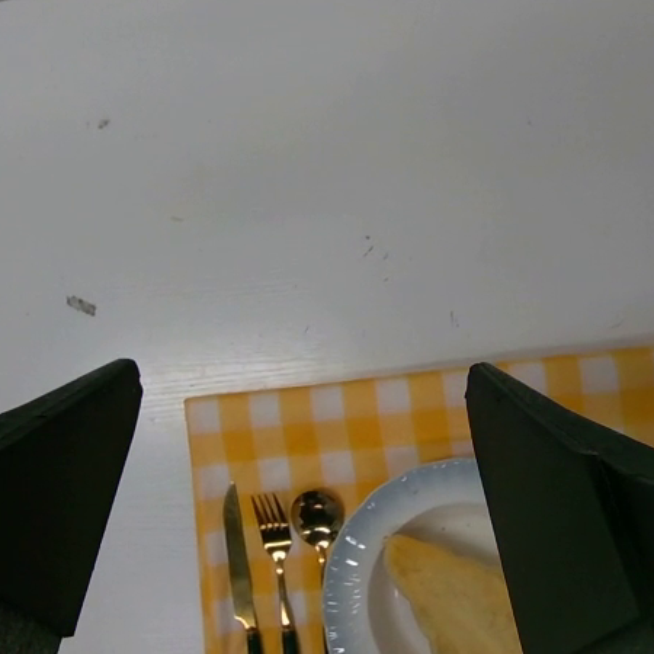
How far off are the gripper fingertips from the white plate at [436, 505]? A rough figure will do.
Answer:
12 inches
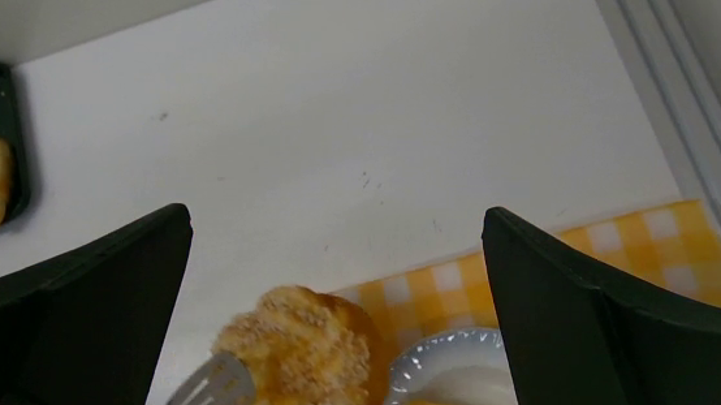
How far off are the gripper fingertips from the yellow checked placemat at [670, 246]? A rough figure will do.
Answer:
17 inches
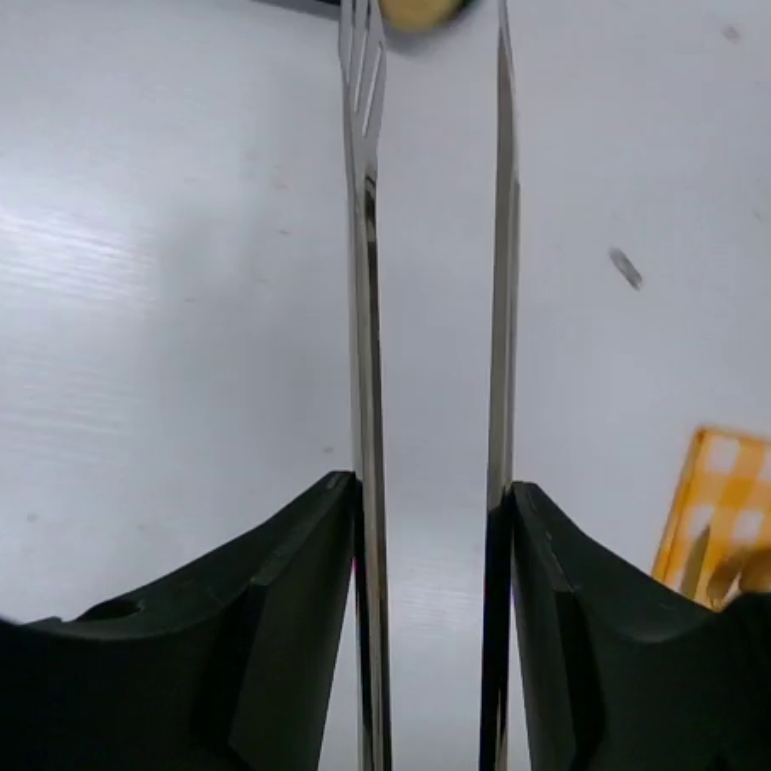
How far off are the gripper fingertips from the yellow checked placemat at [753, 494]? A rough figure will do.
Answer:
17 inches
